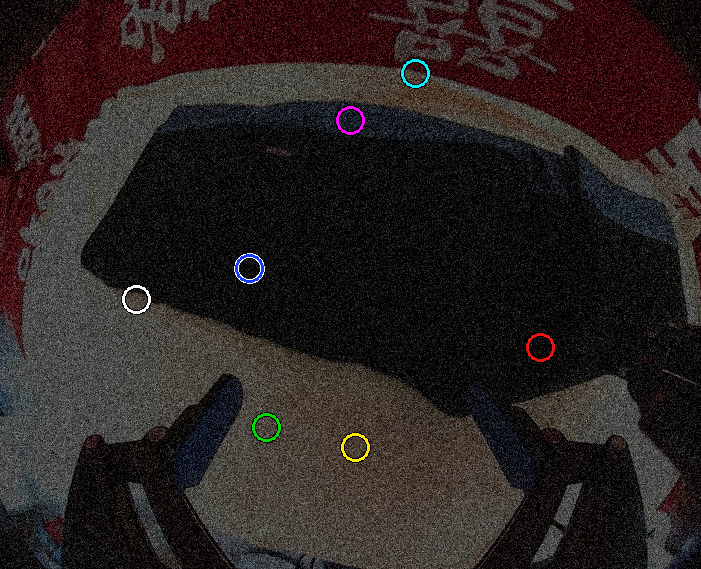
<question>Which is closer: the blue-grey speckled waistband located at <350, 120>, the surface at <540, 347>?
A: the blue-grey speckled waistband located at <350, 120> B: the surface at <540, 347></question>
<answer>B</answer>
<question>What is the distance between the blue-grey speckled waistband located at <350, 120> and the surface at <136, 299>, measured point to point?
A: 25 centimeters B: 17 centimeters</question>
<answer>A</answer>
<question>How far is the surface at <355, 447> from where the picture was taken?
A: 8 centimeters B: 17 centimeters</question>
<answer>B</answer>
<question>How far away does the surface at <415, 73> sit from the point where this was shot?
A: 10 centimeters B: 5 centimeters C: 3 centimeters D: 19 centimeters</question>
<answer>D</answer>
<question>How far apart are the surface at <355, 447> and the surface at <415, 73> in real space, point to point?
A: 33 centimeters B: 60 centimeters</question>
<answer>A</answer>
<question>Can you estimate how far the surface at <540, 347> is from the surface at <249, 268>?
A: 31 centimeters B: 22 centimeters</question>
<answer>B</answer>
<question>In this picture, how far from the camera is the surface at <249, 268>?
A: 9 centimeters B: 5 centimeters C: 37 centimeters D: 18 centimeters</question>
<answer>D</answer>
